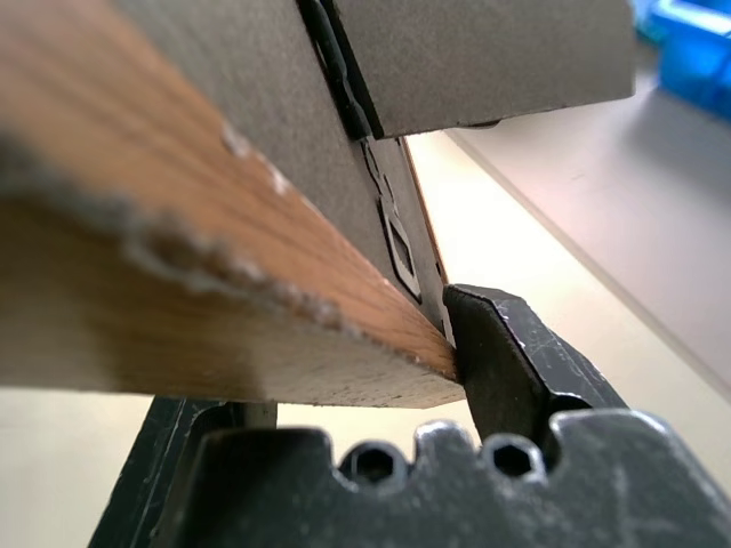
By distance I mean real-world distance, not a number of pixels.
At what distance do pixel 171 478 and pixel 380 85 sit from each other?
0.080 meters

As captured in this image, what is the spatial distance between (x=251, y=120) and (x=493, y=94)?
0.224 feet

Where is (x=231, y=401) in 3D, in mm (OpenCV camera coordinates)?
(-17, 17, 61)

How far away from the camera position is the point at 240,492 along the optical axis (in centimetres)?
4.5

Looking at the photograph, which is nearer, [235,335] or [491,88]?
[235,335]

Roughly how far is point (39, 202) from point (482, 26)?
0.306 ft

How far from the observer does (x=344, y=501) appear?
44 mm

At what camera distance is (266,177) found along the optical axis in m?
0.041

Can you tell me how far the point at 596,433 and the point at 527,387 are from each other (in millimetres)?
13

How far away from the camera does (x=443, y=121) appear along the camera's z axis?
0.318 feet

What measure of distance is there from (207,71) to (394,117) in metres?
0.061

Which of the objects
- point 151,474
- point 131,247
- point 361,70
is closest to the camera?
point 131,247

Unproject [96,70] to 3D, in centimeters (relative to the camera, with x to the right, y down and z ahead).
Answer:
(-1.6, -1.2, 2.7)

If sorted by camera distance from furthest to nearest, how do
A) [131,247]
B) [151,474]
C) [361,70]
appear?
[361,70], [151,474], [131,247]

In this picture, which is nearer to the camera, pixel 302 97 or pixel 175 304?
pixel 175 304

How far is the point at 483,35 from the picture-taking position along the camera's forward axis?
92 mm

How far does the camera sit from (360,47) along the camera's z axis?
0.292 feet

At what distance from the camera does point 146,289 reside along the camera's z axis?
0.030 metres

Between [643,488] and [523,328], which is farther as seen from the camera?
[523,328]

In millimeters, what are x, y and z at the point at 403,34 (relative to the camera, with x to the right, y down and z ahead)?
(9, -48, 90)

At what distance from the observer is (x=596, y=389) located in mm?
61

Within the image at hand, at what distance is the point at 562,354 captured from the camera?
6.7 cm

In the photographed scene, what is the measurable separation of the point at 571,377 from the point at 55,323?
2.41 inches
